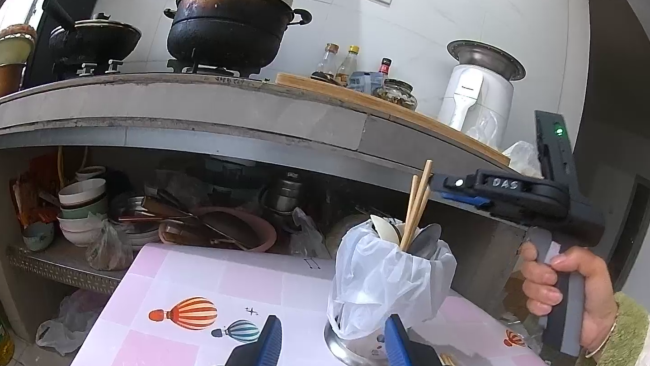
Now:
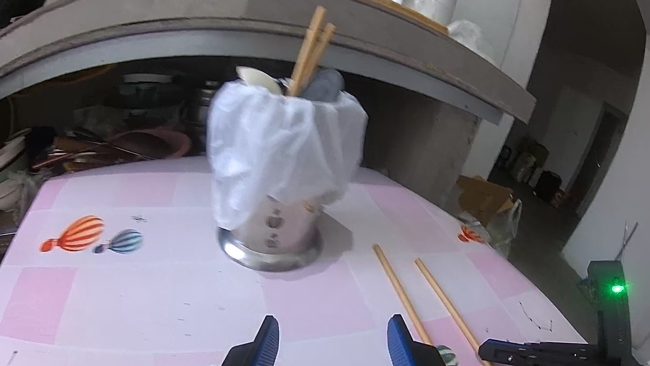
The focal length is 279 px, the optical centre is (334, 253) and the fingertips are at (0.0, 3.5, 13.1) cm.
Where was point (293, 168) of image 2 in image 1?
[411, 308]
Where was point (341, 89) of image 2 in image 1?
[438, 238]
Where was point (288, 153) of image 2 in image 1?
[410, 298]
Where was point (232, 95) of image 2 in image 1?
[367, 243]
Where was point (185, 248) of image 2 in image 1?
[300, 346]
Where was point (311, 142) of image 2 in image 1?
[425, 291]
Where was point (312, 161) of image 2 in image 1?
[423, 304]
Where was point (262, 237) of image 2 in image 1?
[370, 347]
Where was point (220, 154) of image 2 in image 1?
[350, 285]
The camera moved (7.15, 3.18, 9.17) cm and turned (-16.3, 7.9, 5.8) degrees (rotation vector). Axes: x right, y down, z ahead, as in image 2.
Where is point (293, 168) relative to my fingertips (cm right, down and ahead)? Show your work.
In image 1: (411, 308)
Lens distortion: too large to triangulate
Estimated depth ≈ 19.4 cm
Right of the camera ≈ -3.0 cm
Down from the camera ≈ -6.2 cm
Offset = (right, down, depth) - fingertips = (-3.0, -6.2, 19.4) - (0.0, 3.5, 13.1) = (-3.0, -9.7, 6.3) cm
Between the fingers? no
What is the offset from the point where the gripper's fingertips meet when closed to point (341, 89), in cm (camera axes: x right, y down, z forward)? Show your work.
In image 1: (438, 238)
Lens distortion: too large to triangulate
Estimated depth ≈ 22.7 cm
Right of the camera ≈ 0.6 cm
Down from the camera ≈ -15.3 cm
Offset = (right, down, depth) - fingertips = (0.6, -15.3, 22.7) - (0.0, 3.5, 13.1) = (0.6, -18.8, 9.6) cm
Between the fingers? no
